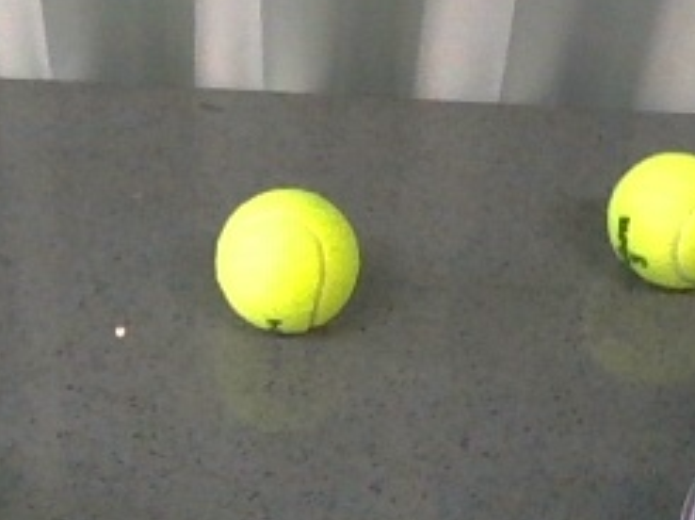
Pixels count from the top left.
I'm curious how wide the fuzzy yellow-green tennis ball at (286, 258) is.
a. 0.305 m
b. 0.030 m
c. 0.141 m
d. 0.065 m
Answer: d
